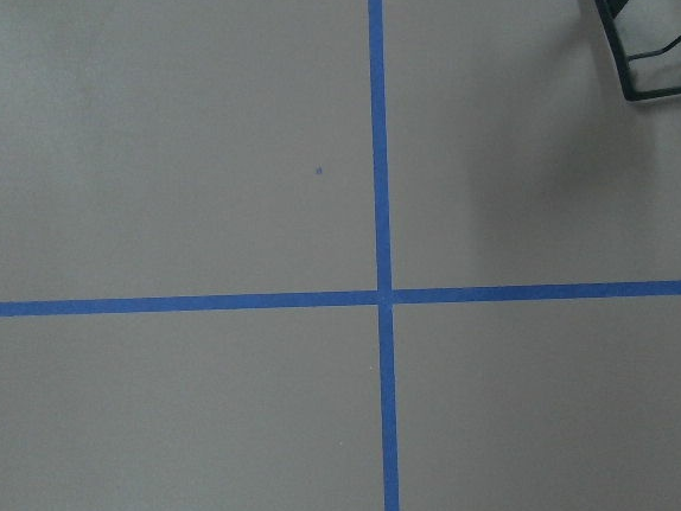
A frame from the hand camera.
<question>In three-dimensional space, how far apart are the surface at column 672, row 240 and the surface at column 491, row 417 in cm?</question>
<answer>17.8</answer>
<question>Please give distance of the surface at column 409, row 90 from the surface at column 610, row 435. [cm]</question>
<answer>28.0</answer>
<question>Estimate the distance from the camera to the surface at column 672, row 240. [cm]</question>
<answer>38.1</answer>
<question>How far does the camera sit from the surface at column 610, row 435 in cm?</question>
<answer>37.4</answer>
